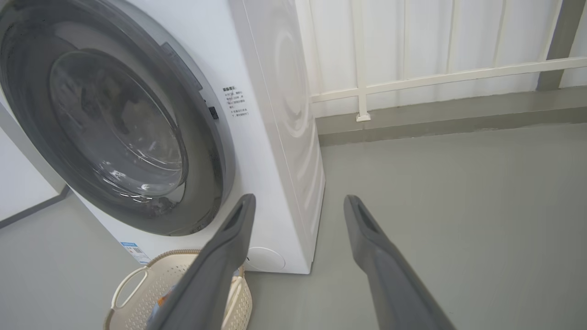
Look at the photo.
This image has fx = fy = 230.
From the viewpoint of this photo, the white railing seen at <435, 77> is 93.7 centimetres away.
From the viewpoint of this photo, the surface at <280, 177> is 40.2 centimetres away.
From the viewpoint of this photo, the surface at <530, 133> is 81.0 centimetres away.
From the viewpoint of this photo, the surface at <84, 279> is 73.6 centimetres away.
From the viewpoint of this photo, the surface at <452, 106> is 101.1 centimetres away.
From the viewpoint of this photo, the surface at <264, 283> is 58.4 centimetres away.
